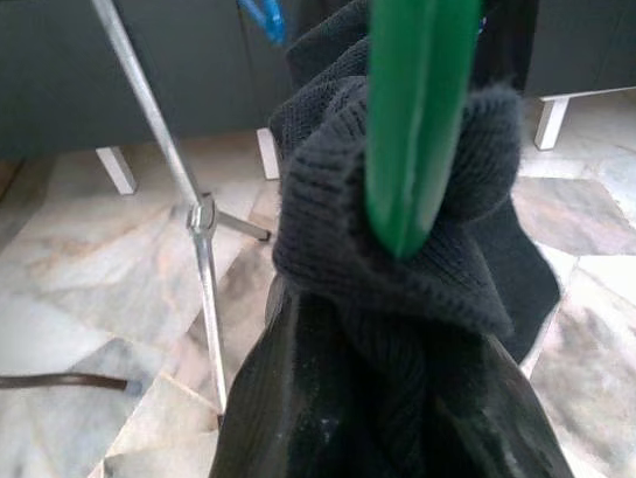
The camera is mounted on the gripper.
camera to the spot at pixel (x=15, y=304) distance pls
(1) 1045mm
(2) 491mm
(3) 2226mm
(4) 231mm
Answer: 1
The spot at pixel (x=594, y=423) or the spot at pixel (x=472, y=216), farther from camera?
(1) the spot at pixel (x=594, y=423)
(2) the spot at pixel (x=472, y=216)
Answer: 1
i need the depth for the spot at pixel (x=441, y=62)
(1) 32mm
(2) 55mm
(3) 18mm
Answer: 2
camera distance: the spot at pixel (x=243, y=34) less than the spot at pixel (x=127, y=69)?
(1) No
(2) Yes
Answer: 1
